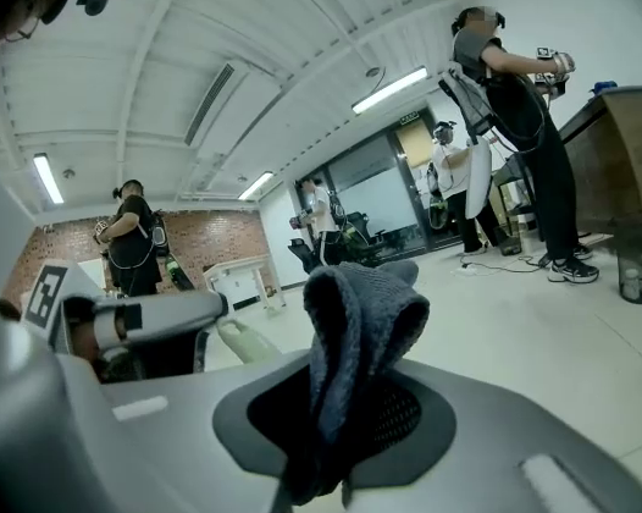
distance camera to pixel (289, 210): 4.5 m
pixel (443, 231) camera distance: 2.8 m
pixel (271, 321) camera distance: 1.8 m
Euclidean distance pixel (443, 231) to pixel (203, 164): 4.5 m
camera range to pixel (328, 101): 2.6 m
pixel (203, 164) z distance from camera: 3.0 m
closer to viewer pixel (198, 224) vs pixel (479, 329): pixel (479, 329)
